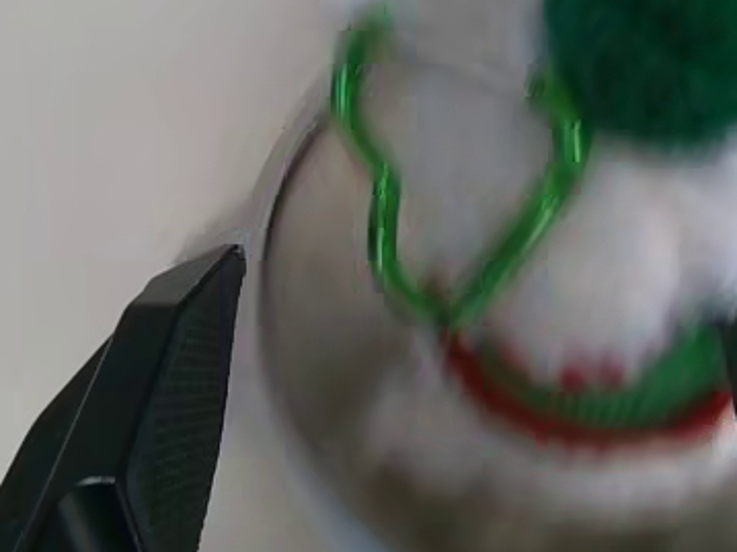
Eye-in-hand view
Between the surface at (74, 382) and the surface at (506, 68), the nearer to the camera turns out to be the surface at (74, 382).
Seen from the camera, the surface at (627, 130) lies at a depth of 10.4 cm.
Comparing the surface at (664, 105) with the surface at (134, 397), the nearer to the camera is the surface at (134, 397).
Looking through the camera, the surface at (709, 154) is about 10.3 cm away.
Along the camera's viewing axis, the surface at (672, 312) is 11.0 cm out.
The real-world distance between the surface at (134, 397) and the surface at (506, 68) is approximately 7.1 cm.
